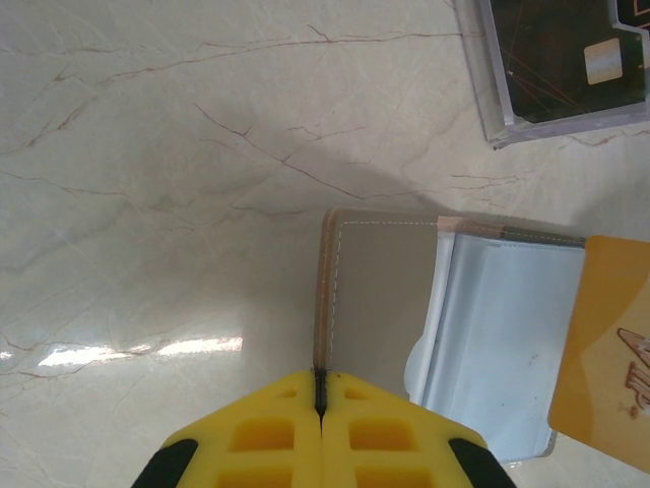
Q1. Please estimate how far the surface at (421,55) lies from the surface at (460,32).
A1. ~0.017 metres.

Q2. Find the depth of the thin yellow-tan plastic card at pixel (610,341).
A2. ~0.149 metres.

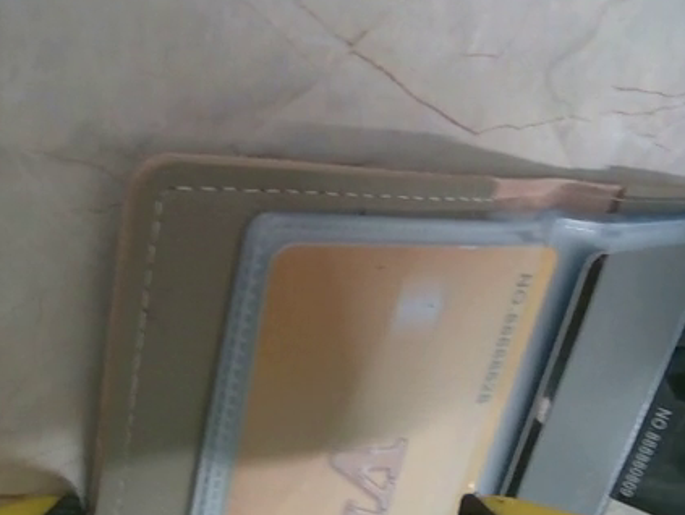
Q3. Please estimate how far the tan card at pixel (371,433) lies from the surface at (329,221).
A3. ~0.039 metres.

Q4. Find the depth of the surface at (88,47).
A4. ~0.067 metres.

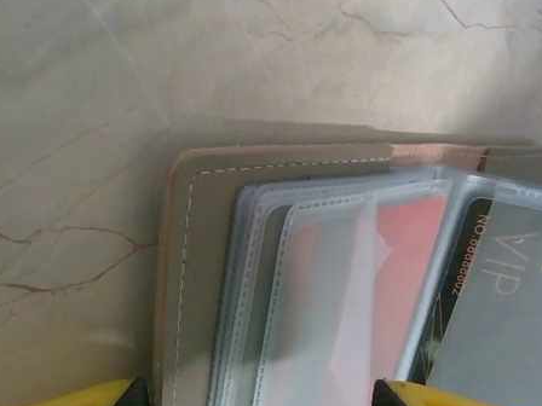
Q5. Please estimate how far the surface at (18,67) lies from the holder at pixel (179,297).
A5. ~0.046 metres.

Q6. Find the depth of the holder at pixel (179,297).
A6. ~0.086 metres.

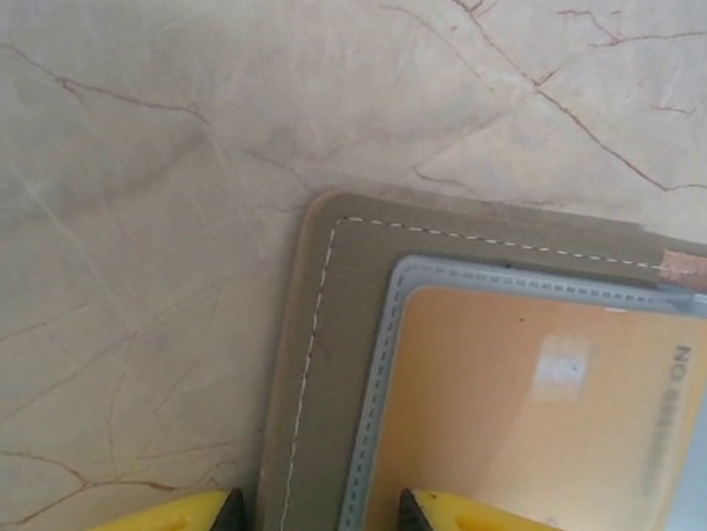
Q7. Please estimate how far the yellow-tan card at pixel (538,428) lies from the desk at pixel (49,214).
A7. ~0.077 metres.

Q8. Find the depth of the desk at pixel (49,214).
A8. ~0.072 metres.

